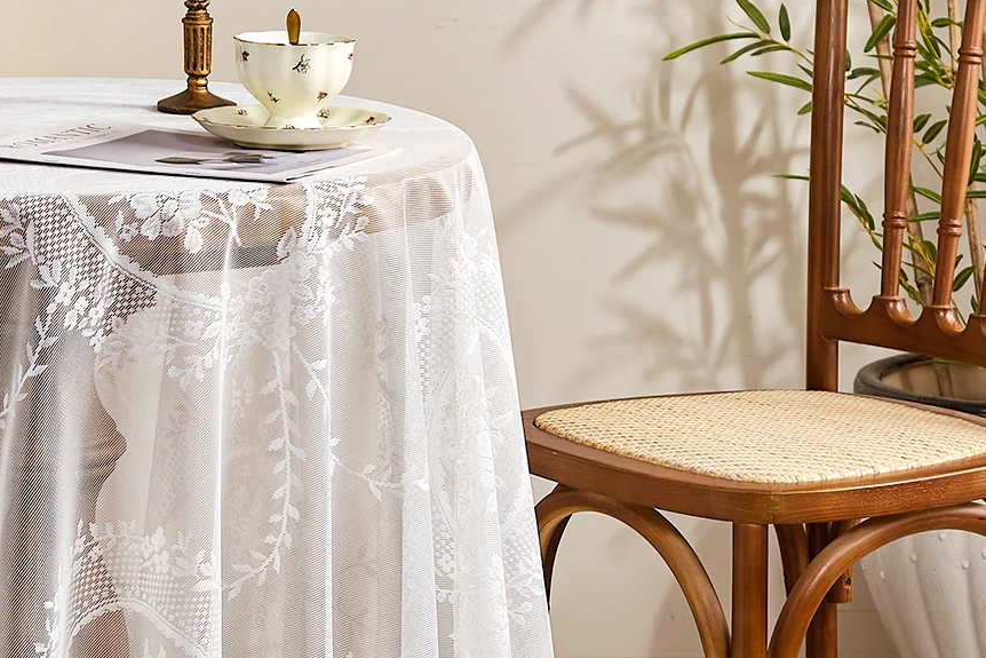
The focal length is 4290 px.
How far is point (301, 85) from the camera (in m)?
3.525
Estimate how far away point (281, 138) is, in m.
3.516
